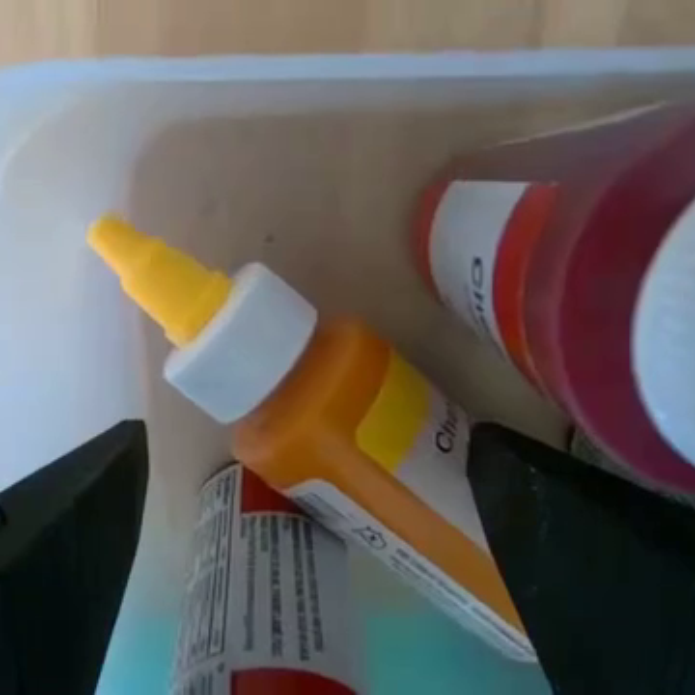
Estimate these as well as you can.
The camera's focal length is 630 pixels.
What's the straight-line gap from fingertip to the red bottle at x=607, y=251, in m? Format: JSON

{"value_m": 0.063}

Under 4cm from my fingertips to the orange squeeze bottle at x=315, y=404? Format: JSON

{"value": true}

